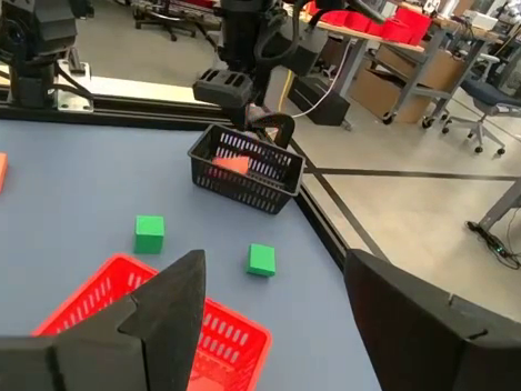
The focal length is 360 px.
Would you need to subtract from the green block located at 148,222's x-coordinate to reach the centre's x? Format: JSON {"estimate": "no"}
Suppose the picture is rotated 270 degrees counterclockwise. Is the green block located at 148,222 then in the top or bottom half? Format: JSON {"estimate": "top"}
